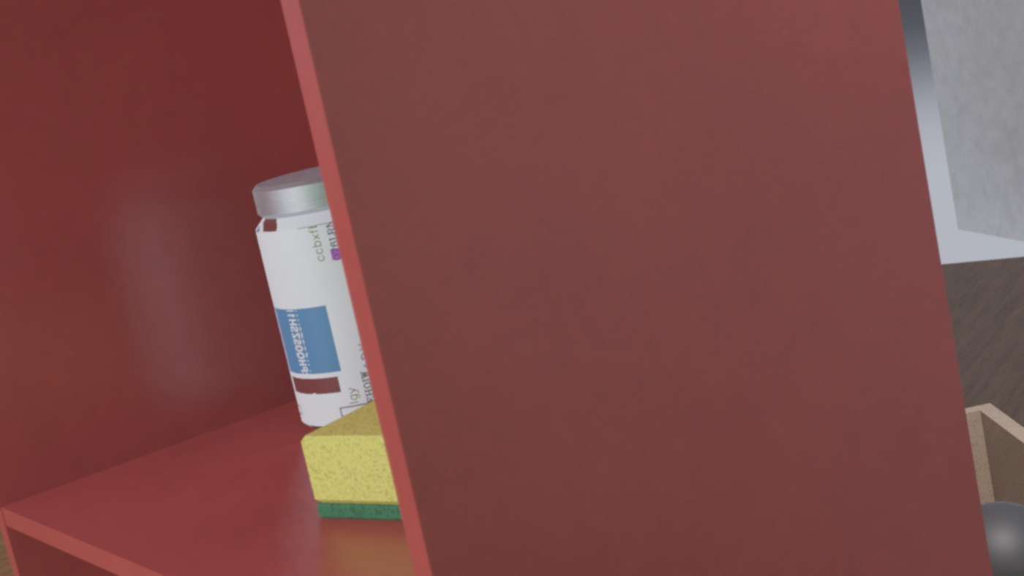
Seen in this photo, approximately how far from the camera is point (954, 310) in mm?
4870

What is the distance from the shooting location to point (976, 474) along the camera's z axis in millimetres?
1162

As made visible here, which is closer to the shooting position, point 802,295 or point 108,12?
point 802,295

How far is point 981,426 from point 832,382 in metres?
0.69

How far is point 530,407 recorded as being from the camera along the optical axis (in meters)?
0.44

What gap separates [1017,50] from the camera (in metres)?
5.33

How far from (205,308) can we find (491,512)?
39.3 centimetres

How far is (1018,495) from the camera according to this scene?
1.10 metres

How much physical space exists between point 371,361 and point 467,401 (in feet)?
0.10

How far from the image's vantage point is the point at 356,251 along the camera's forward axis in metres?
0.41

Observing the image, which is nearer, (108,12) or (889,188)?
(889,188)

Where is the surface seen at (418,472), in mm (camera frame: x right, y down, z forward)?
(-25, 48, 420)

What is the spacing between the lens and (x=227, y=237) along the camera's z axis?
0.80m

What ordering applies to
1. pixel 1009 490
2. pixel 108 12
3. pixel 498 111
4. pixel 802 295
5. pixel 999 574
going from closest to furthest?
pixel 498 111 < pixel 802 295 < pixel 108 12 < pixel 999 574 < pixel 1009 490

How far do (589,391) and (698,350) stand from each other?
42mm

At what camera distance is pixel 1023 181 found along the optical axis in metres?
5.50

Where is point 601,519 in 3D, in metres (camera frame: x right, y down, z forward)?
(0.026, 0.066, 0.457)

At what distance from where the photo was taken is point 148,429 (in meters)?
0.78

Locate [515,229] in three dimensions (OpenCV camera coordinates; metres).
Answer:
(0.001, -0.016, 0.436)

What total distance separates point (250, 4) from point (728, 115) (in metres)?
0.39

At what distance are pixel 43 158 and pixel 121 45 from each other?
0.220ft

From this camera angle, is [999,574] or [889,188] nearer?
[889,188]

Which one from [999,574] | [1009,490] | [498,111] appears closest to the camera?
[498,111]
